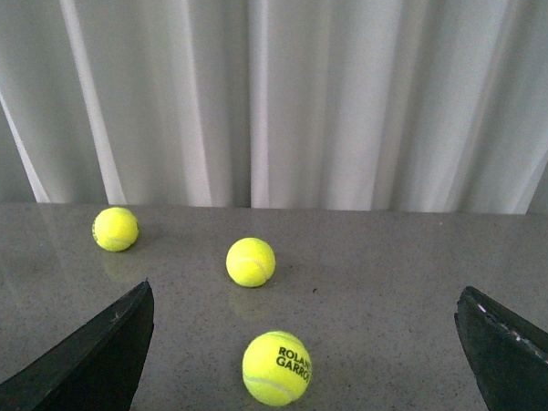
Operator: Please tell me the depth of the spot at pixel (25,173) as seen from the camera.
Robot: 69.9 cm or so.
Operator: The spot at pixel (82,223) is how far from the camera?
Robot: About 64.7 cm.
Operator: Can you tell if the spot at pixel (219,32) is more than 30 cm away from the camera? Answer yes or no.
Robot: Yes
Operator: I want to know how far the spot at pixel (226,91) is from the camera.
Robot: It's 61.3 cm away.
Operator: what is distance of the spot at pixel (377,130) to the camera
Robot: The depth is 62.4 cm.
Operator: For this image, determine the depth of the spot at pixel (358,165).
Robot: Around 66.4 cm.
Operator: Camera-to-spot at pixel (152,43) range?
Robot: Maybe 59.5 cm.
